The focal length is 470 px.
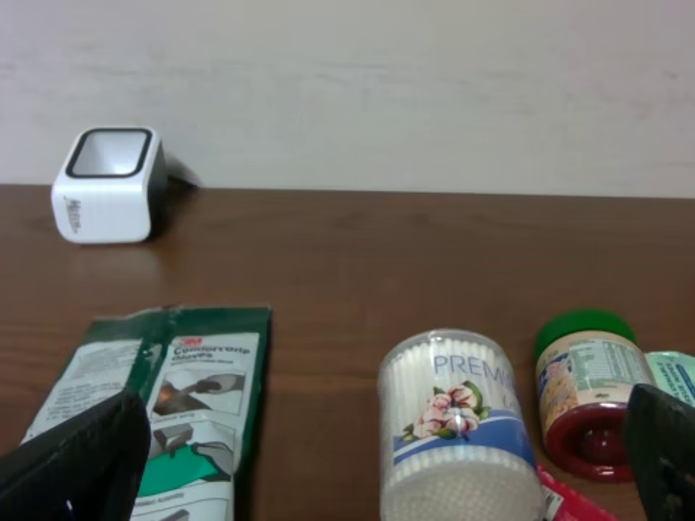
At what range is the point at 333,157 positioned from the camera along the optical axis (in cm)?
59.9

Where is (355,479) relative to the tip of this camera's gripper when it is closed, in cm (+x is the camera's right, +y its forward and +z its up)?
(-0.1, 17.2, -9.0)

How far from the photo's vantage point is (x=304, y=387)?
1.072ft

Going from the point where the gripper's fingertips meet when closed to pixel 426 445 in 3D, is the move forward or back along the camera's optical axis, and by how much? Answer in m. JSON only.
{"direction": "forward", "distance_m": 0.111}

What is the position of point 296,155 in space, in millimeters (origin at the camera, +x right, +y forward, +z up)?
(-64, 599, 133)

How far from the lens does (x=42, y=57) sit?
1.794ft

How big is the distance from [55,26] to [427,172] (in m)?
0.453

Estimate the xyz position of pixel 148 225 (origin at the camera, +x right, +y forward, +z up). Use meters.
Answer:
(-0.199, 0.485, 0.036)

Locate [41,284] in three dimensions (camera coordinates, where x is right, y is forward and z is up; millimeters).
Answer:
(-267, 426, -21)

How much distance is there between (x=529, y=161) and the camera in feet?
1.957

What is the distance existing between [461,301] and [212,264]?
0.779 ft

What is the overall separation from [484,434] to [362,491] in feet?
0.303

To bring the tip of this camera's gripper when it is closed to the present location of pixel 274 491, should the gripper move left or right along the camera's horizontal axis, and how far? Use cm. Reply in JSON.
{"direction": "left", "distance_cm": 4.6}

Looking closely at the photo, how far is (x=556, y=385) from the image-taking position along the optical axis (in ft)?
0.852

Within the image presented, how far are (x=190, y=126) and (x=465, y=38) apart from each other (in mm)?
342

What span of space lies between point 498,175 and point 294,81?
11.17 inches

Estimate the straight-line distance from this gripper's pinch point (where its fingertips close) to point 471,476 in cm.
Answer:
12.5

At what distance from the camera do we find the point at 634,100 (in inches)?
21.76

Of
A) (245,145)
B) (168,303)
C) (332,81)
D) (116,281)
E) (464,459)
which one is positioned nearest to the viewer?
(464,459)

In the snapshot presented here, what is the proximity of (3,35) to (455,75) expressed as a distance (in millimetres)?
506

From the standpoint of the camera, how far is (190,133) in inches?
23.14

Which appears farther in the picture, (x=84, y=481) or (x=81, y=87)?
(x=81, y=87)

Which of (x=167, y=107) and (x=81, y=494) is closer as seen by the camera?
(x=81, y=494)

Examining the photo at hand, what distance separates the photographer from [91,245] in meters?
0.484

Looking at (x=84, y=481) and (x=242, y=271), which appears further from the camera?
(x=242, y=271)

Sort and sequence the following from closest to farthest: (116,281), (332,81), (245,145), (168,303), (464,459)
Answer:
(464,459) → (168,303) → (116,281) → (332,81) → (245,145)

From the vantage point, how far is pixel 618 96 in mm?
550
